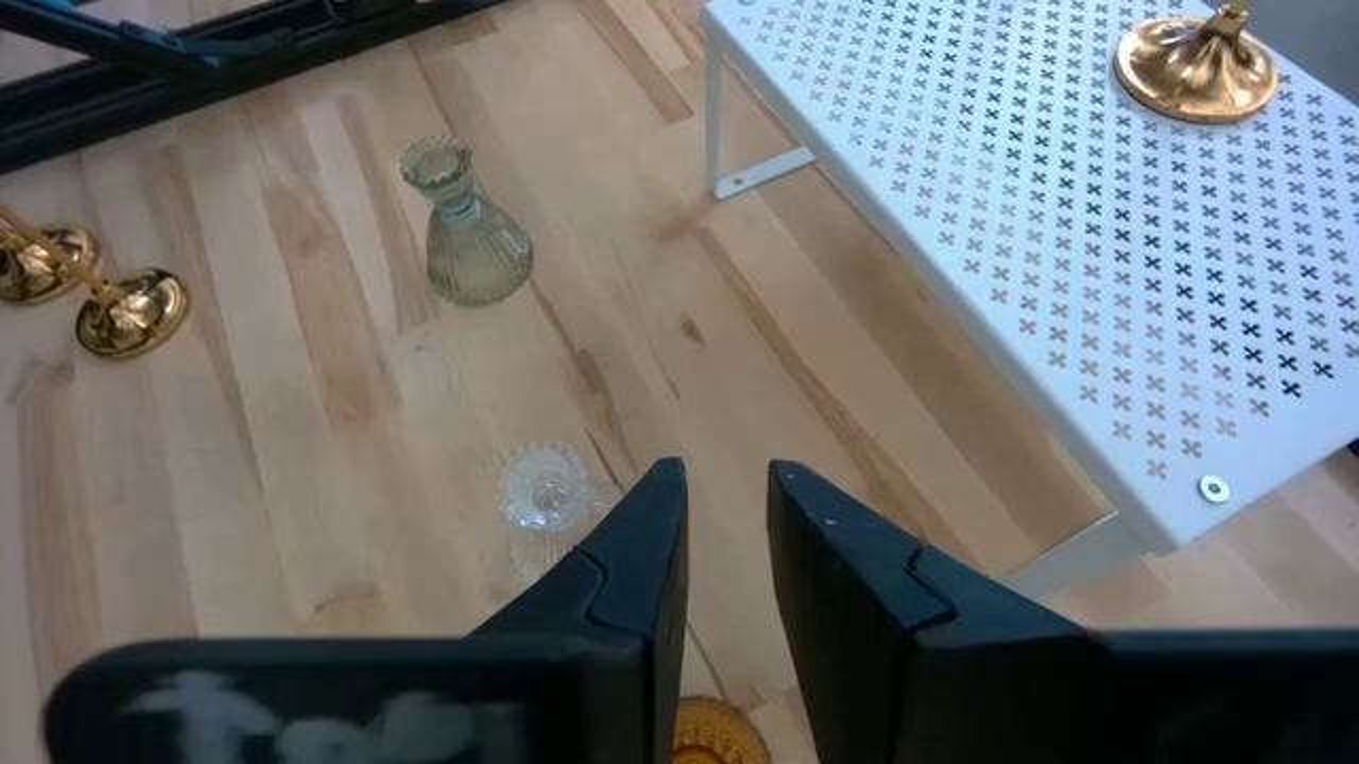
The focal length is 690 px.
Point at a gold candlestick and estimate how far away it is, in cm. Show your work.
Location: (1196, 71)
Edge pixels: (1126, 86), (1266, 53)
Size in the image = sqrt((1266 - 1126)**2 + (86 - 53)**2) = 144 px
Real size ~ 6.2 cm
Depth = focal length * real size / size in the image = 690 * 6.2 / 144 = 29.7 cm
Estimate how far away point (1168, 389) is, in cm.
24.2
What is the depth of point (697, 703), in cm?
32.3
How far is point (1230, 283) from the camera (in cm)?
26.3
